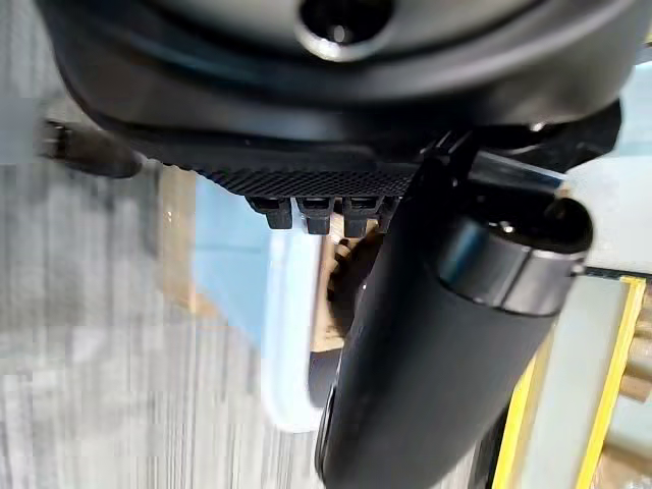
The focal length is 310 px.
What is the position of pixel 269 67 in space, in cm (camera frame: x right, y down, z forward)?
(-1.0, -2.7, 4.5)

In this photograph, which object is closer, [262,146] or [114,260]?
[262,146]

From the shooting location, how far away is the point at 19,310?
0.50m

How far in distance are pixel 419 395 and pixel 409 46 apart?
0.212 ft

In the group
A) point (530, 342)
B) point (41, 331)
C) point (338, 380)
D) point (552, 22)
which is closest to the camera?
point (552, 22)

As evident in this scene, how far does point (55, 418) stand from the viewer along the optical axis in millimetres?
555

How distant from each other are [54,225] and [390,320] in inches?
26.01

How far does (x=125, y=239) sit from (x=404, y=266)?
26.29 inches

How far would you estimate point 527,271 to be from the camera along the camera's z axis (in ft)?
0.17

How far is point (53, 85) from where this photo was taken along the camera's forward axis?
0.48 meters

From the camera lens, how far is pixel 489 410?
2.74 inches

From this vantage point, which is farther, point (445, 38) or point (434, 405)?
point (434, 405)

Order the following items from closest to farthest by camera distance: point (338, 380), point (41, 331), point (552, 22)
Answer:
point (552, 22) < point (338, 380) < point (41, 331)

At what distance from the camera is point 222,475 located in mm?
814

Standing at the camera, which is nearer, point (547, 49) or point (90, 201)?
point (547, 49)

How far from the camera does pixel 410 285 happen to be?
6.1 centimetres

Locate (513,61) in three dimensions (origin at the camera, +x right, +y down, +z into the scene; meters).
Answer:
(0.023, -0.026, 0.042)

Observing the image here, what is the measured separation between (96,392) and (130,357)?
8.2cm

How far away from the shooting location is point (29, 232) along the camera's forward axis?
489 mm

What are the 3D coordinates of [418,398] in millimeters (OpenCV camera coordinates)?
(17, 31, 68)

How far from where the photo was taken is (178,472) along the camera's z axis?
73.1cm

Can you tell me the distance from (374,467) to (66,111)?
678mm

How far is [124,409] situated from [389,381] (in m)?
0.78
